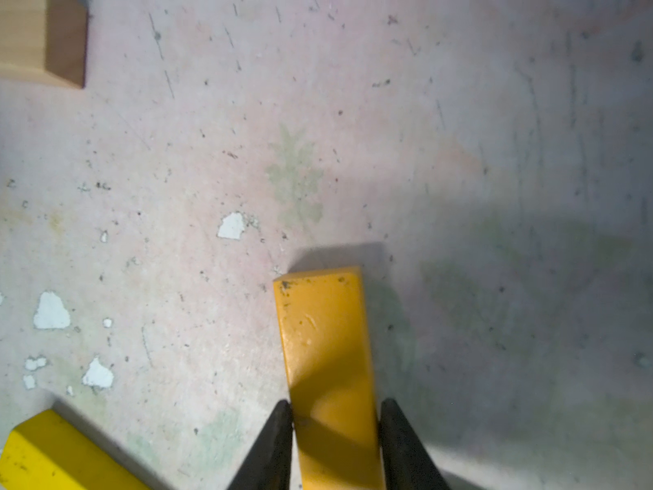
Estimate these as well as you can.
the spot at (329, 118) further than 43 mm from cam
(Y/N) Y.
Which object lies further away from the lens, the spot at (19, 474) or the spot at (589, 230)? The more distant is the spot at (19, 474).
How much is the distance from the spot at (417, 231) to the spot at (19, 474)? A rough figure will do. About 197 mm apart.
